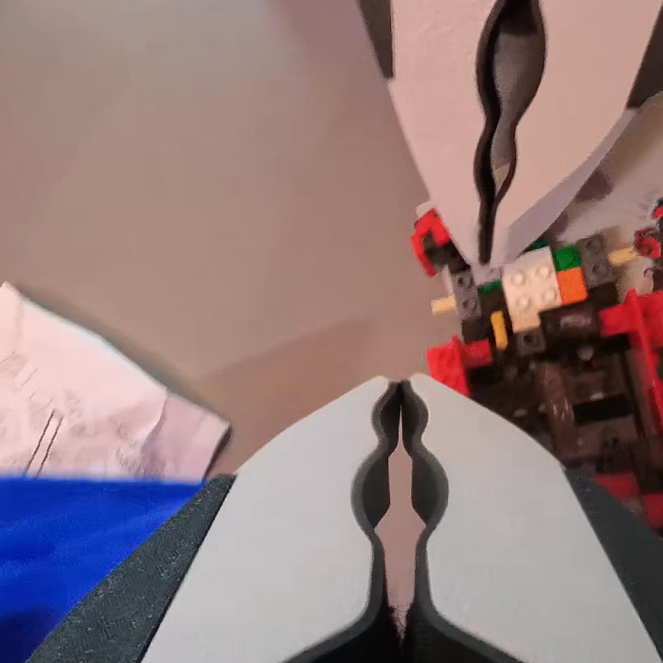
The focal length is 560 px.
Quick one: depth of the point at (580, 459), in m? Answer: 0.153 m.
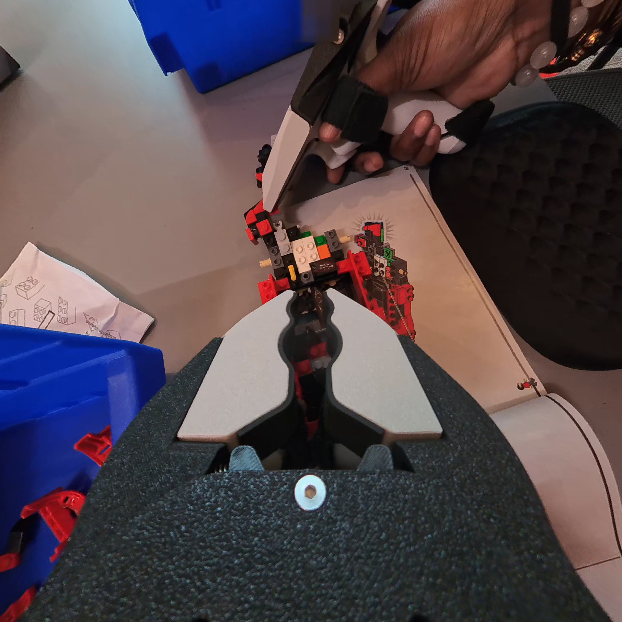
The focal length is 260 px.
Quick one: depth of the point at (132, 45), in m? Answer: 0.274 m.
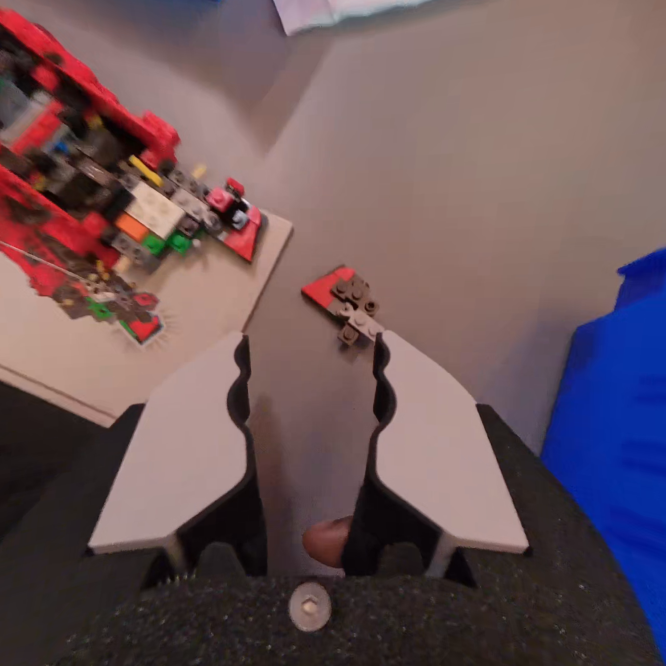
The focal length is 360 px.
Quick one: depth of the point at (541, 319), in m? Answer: 0.189 m.
